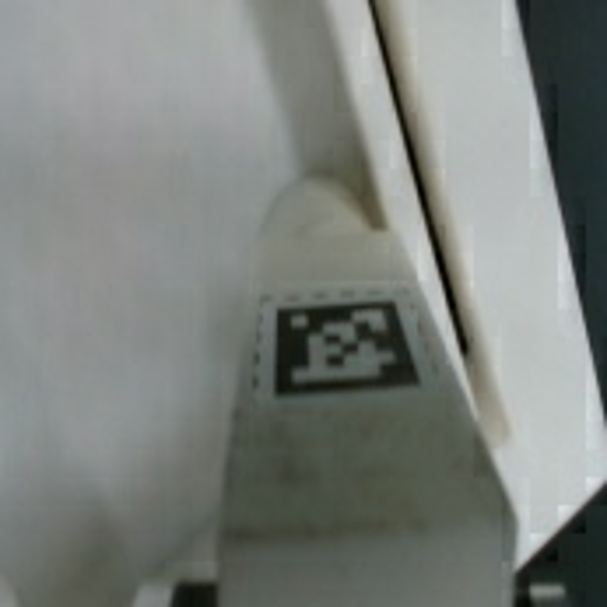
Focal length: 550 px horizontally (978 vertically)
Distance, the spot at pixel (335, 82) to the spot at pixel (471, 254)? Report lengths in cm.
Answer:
4.1 cm or so.
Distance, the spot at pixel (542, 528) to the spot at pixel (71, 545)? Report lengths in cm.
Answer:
12.4 cm or so.
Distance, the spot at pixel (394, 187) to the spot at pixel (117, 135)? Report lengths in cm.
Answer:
6.7 cm or so.
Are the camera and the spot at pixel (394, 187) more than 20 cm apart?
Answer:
nope
